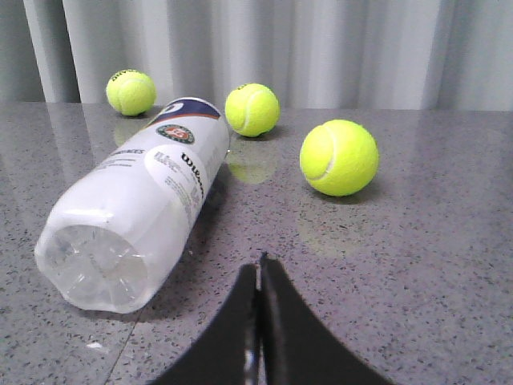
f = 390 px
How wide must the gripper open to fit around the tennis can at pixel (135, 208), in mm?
Something like 68 mm.

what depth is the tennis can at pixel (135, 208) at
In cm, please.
20.5 cm, roughly.

